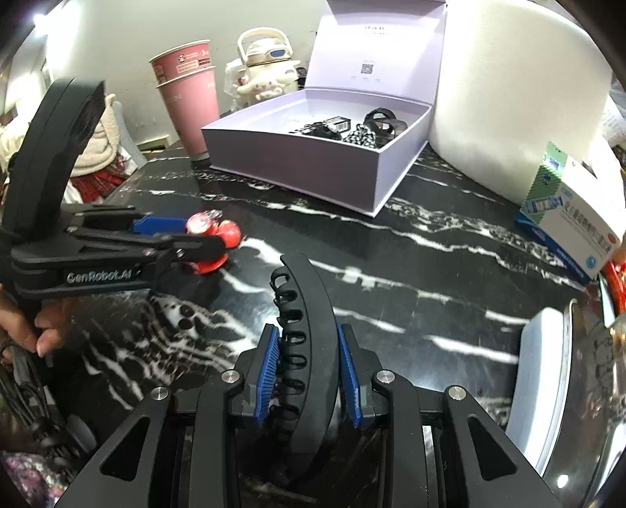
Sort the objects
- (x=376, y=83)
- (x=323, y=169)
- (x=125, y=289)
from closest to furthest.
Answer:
(x=125, y=289) → (x=323, y=169) → (x=376, y=83)

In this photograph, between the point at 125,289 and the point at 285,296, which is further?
the point at 285,296

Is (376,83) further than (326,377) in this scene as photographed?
Yes

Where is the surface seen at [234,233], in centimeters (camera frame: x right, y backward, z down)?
(-5.6, -17.5, -2.5)

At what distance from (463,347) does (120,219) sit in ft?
0.820

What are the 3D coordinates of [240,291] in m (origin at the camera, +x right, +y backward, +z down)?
(-0.045, -0.156, 0.017)

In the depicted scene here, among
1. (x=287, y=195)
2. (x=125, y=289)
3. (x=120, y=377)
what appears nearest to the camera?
(x=125, y=289)

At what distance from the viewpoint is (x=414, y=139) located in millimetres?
217

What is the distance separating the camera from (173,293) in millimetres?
158

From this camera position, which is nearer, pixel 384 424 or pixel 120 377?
pixel 384 424

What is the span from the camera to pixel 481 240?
16.7cm

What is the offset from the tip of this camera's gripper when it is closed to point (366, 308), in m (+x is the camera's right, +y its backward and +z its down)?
(0.034, -0.011, -0.011)

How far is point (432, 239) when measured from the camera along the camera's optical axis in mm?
171

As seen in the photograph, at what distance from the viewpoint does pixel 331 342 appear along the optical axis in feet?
0.336

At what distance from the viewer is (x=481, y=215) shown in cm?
18.8

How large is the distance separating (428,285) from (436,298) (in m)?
0.010

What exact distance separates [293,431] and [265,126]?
0.370m

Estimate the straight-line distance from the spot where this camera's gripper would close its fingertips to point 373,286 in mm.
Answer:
52

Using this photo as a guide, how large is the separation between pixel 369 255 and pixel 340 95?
0.311m

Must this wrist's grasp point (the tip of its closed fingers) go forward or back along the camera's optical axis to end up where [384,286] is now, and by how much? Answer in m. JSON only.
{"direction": "forward", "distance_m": 0.020}

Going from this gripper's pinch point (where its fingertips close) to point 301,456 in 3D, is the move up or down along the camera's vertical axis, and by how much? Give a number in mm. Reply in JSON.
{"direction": "down", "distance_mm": 40}

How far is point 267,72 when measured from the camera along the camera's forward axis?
297mm

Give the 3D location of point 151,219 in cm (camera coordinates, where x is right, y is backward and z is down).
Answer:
(-12.1, -15.4, -3.7)

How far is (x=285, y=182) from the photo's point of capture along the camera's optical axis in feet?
0.734

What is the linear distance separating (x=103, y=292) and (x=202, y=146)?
0.927 feet

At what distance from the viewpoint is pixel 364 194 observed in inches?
7.11

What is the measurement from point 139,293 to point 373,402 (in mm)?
185
